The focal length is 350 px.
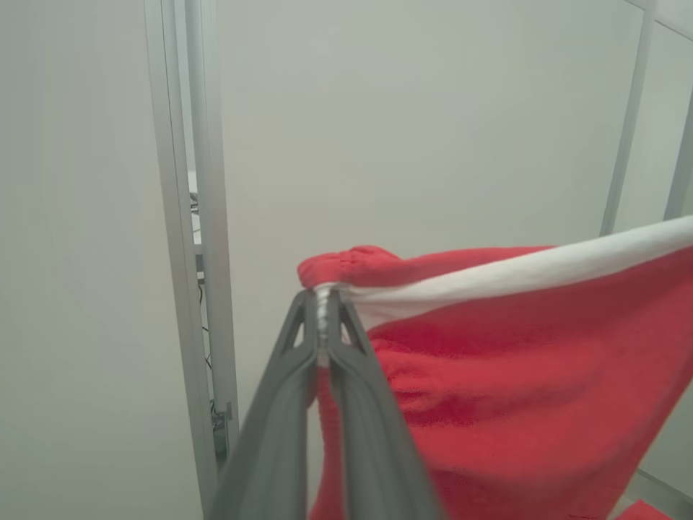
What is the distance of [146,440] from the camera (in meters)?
0.474

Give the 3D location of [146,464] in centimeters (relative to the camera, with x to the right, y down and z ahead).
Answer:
(-28.9, 29.7, 47.8)

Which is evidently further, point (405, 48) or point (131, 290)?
point (405, 48)

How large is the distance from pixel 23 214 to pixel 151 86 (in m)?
0.196

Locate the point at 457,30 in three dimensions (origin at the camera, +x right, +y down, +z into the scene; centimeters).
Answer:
(16.4, -34.0, 53.8)

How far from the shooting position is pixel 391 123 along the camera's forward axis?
1.727 feet

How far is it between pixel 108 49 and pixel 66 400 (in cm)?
41.2

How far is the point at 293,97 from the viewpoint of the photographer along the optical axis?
45.6 centimetres

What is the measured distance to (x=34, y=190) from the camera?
0.356 metres

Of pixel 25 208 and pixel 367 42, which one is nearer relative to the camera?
pixel 25 208

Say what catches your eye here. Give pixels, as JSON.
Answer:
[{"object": "garment", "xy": [516, 375]}]

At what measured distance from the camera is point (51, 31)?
0.341 m

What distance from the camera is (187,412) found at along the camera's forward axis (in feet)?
1.638

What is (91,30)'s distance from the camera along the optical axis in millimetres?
356

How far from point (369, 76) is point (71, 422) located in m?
0.598

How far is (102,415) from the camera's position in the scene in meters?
0.432

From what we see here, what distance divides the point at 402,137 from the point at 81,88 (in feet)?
1.333

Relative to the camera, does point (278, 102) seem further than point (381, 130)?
No
